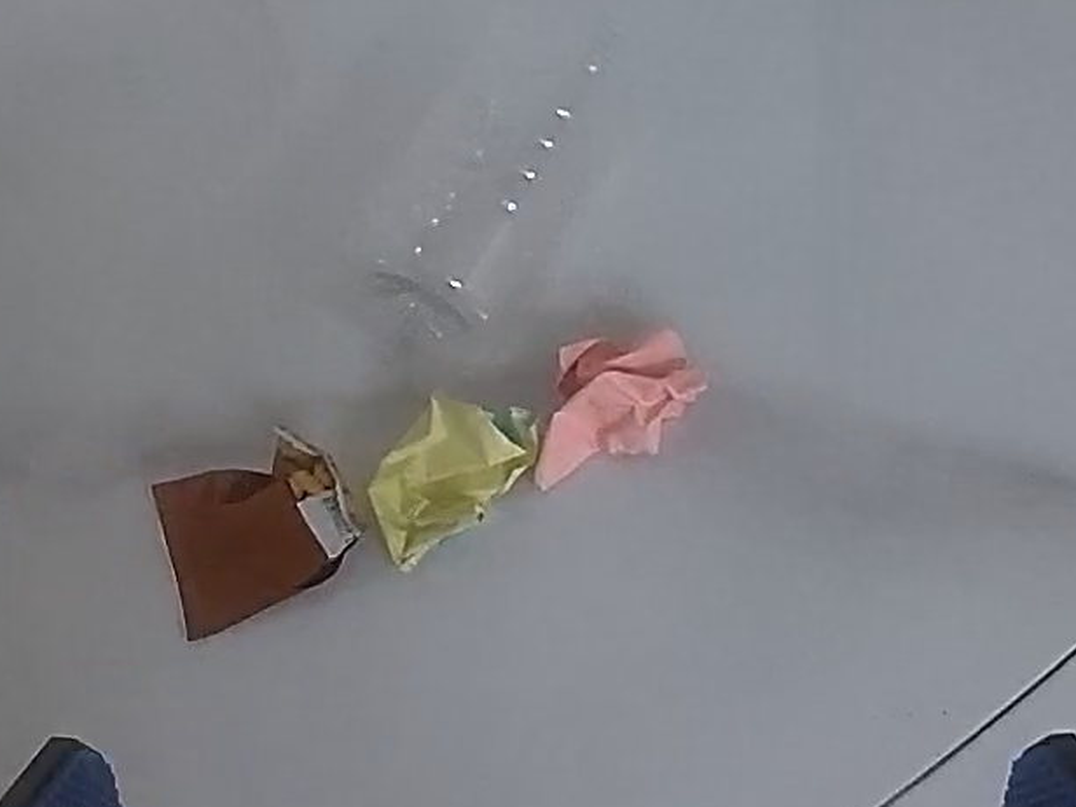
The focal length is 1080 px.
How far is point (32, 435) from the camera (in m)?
0.369
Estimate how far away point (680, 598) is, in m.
0.298
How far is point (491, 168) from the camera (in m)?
0.398
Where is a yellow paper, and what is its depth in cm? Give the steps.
Pixel: (458, 458)
Opposite edges: (382, 532), (503, 411)
Size in pixels = √((503 - 382)² + (532 - 411)²) = 171 px
Physical size ≈ 4.9 cm
Depth = focal length · physical size / size in pixels = 1080 · 4.9 / 171 = 30.9 cm
